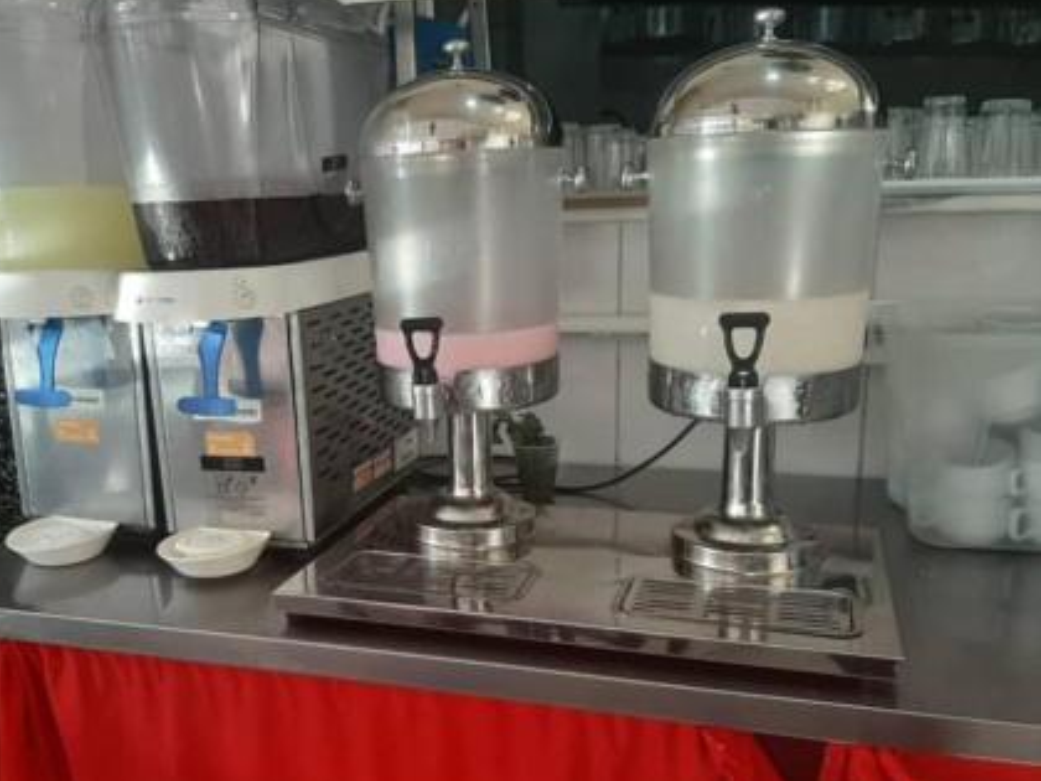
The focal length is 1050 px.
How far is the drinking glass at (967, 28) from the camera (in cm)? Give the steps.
Edge pixels: (948, 25), (986, 25)
Actual size ≈ 4.6 cm
Size in pixels = 986 - 948 = 38 px
Depth = focal length * actual size / size in pixels = 1050 * 4.6 / 38 = 127.1 cm
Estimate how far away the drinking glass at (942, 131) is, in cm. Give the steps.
Edge pixels: (942, 95), (942, 177)
Actual size ≈ 9.7 cm
Size in pixels = 177 - 95 = 82 px
Depth = focal length * actual size / size in pixels = 1050 * 9.7 / 82 = 124.2 cm
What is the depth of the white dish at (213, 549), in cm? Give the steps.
Edge pixels: (155, 549), (265, 549)
Actual size ≈ 11.6 cm
Size in pixels = 265 - 155 = 110 px
Depth = focal length * actual size / size in pixels = 1050 * 11.6 / 110 = 110.7 cm
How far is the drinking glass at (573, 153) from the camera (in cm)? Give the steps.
Edge pixels: (574, 122), (575, 192)
Actual size ≈ 9.4 cm
Size in pixels = sqrt((575 - 574)^2 + (192 - 122)^2) = 70 px
Depth = focal length * actual size / size in pixels = 1050 * 9.4 / 70 = 141.0 cm
